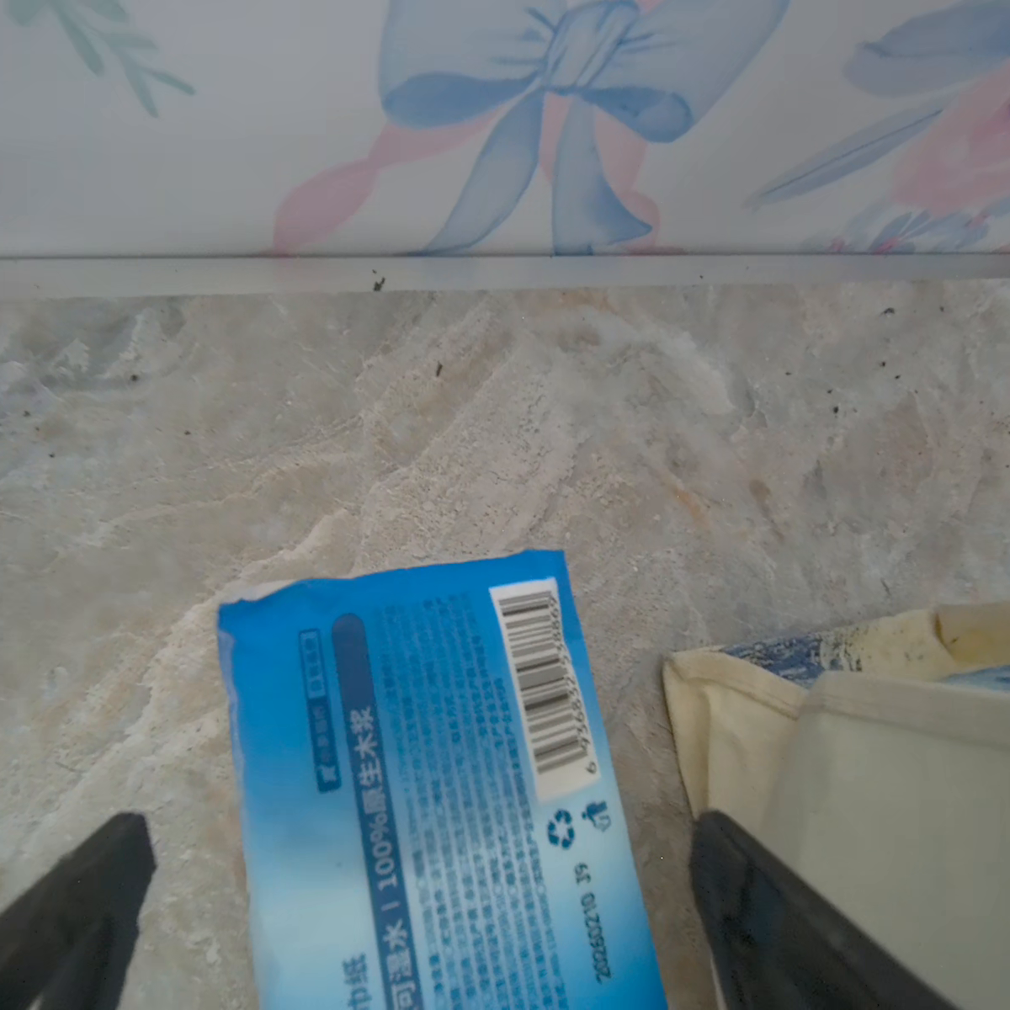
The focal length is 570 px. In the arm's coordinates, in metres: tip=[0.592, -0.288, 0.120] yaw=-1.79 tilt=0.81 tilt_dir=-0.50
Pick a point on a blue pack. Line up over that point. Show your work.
Blue pack: pixel (437, 847)
Going straight down, the gripper lands at: (386, 806)
Error right in the image ≈ 0.011 m
Error up in the image ≈ -0.009 m
Image right, in the arm's axes = (cos(yaw), sin(yaw)) = (cos(-1.79), sin(-1.79)) = (-0.217, -0.976)
Image up, in the arm's axes = (-sin(yaw), cos(yaw)) = (0.976, -0.217)
Move = error right × image right + error up × image up = 0.011 × (-0.217, -0.976) + (-0.009) × (0.976, -0.217) = (-0.011, -0.009) m
New position = tip + move = (0.592, -0.288) + (-0.011, -0.009) = (0.581, -0.297) m
Distance to move = √((-0.011)² + (-0.009)²) = 0.014 m
Lined up to begin with (within 0.02 m)? 0.014 < 0.02, so yes
